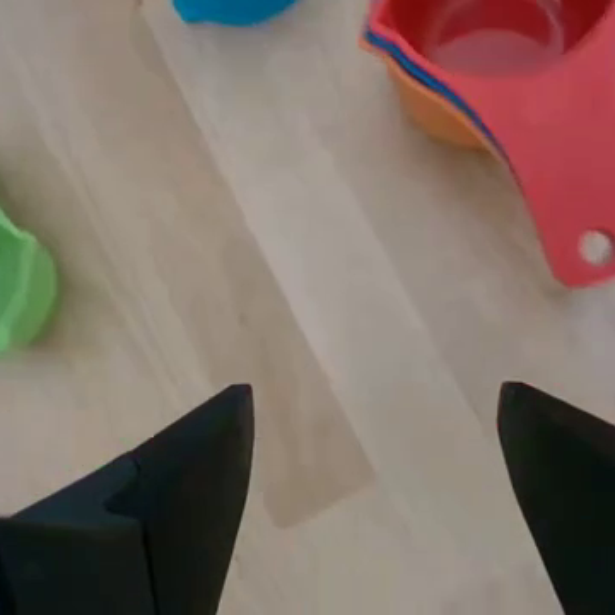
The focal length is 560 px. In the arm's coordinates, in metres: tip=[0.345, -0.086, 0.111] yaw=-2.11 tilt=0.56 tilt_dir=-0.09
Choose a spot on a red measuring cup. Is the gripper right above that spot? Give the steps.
Red measuring cup: at (528, 79)
Going straight down, the gripper lands at: (424, 399)
Offset right in the image: about 0.039 m
Offset up in the image: about 0.098 m
Image right, in the arm's axes = (cos(yaw), sin(yaw)) = (cos(-2.11), sin(-2.11)) = (-0.513, -0.858)
Image up, in the arm's axes = (-sin(yaw), cos(yaw)) = (0.858, -0.513)
Move = offset right * image right + offset up * image up = 0.039 * (-0.513, -0.858) + 0.098 * (0.858, -0.513) = (0.064, -0.084) m
Target = tip + move = (0.345, -0.086) + (0.064, -0.084) = (0.409, -0.170) m
Length of the move = sqrt(0.064^2 + (-0.084)^2) = 0.106 m
Lined up (within 0.02 m)? 0.106 >= 0.02, so no
